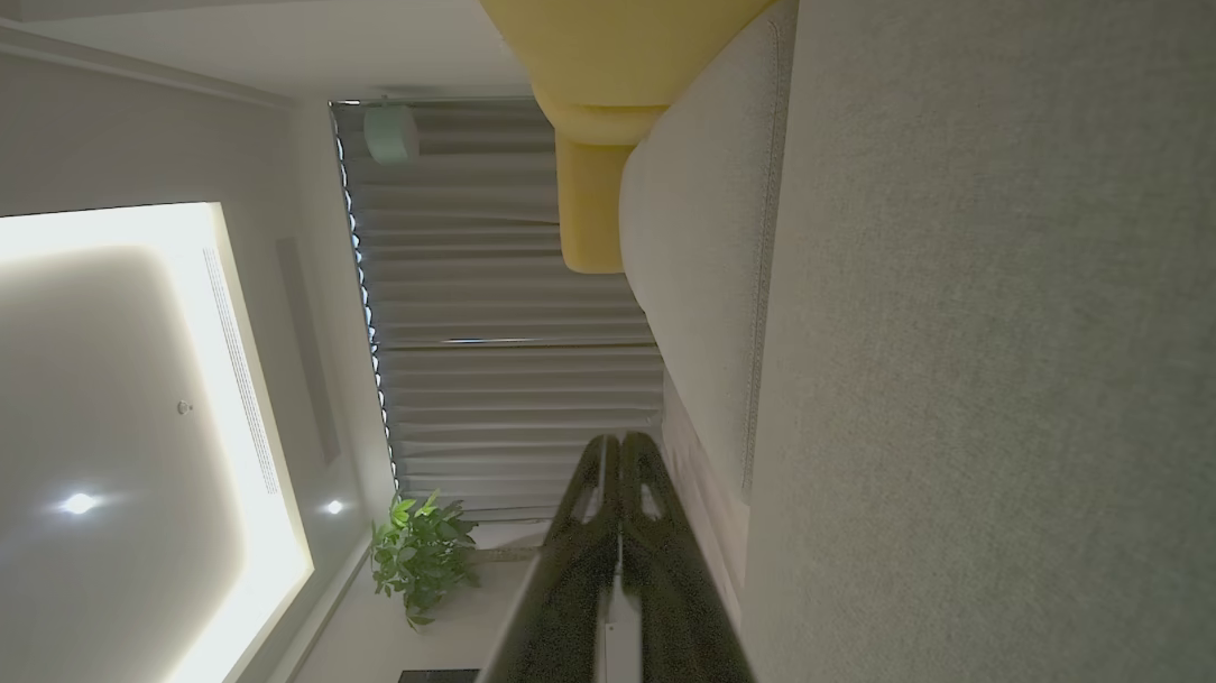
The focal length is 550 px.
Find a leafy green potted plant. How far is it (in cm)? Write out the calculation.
Pixel: (422, 543)
Endpoints: (376, 589), (465, 519)
Span in the image = sqrt((465 - 376)^2 + (589 - 519)^2) = 113 px
Physical span: about 68.4 cm
Distance = focal length * physical span / span in the image = 550 * 68.4 / 113 = 332.9 cm
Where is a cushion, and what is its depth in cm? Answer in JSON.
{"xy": [701, 169], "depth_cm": 70.0}
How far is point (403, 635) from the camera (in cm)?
330.7
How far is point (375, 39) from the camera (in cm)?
194.5
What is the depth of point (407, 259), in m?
3.675
